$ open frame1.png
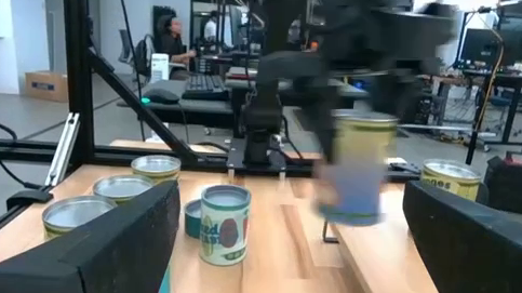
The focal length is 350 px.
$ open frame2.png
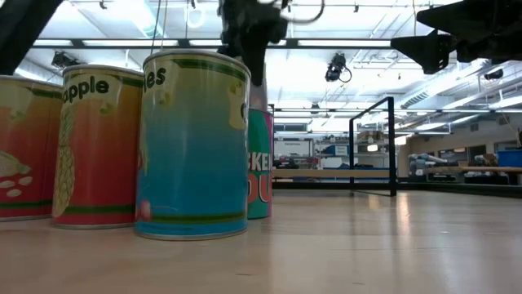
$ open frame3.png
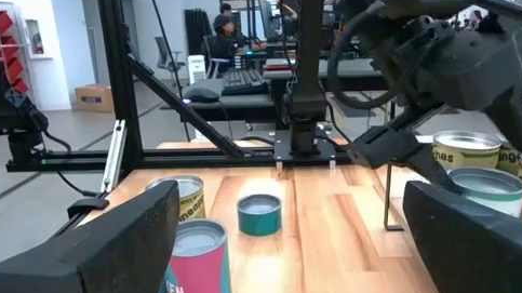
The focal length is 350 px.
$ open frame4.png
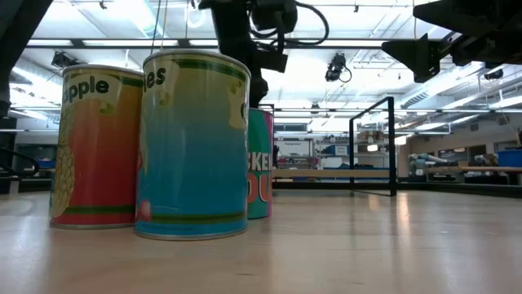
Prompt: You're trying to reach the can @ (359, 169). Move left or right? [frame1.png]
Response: The lateral correction needed for the can @ (359, 169) is to the right.

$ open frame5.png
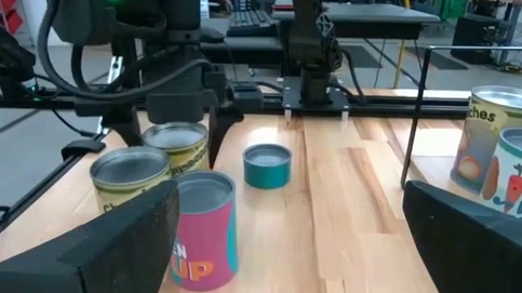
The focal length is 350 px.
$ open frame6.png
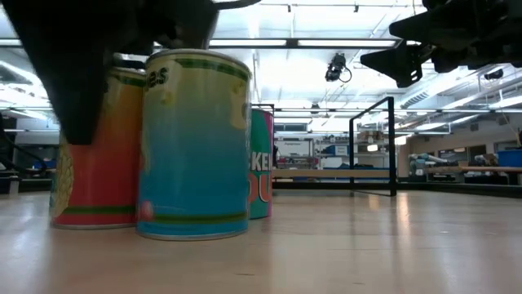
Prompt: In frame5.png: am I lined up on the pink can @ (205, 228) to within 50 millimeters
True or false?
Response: False.

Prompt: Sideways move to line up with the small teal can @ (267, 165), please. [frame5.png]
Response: Centering the tool tip on the small teal can @ (267, 165) calls for a sideways translation of 6 millimeters left.

